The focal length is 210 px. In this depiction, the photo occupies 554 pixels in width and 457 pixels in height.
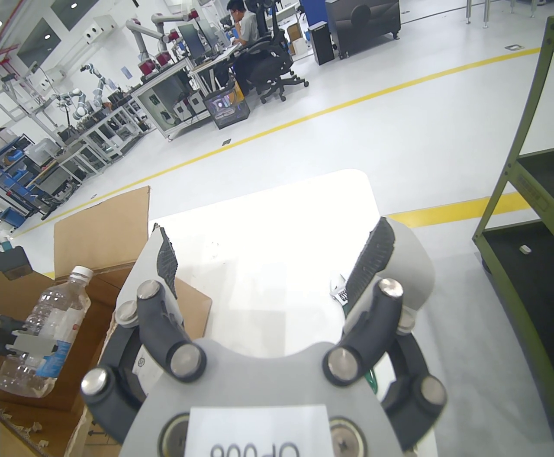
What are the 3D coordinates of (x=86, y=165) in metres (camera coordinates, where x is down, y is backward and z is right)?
(-1.158, -4.195, -3.874)

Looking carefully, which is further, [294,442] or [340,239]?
[340,239]

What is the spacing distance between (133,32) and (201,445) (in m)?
4.574

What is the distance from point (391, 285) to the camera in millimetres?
76

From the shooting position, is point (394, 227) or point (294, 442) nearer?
point (294, 442)

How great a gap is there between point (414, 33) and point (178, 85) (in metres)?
3.362

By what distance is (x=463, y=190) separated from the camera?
0.955 meters

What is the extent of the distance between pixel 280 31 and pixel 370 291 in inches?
123.32

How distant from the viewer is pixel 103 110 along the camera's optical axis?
4.044m

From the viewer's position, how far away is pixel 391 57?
216.6cm

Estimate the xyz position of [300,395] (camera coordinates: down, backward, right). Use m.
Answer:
(0.044, -0.050, 0.008)

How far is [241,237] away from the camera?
485 mm

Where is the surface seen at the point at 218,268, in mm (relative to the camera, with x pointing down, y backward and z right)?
(106, -454, -114)

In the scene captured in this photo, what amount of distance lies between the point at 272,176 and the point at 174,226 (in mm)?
1129

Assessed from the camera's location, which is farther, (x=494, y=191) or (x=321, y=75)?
(x=321, y=75)

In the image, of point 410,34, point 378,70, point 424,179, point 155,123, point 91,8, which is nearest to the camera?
point 424,179

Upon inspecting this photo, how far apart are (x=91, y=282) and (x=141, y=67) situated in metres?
3.839

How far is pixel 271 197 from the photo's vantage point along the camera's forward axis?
528mm

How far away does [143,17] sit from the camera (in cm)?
395.9

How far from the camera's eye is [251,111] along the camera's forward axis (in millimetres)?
2784

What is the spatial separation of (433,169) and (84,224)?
1473 millimetres

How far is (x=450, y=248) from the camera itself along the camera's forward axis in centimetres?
83.0

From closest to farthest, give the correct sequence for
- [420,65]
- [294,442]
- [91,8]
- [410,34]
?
[294,442] → [420,65] → [410,34] → [91,8]
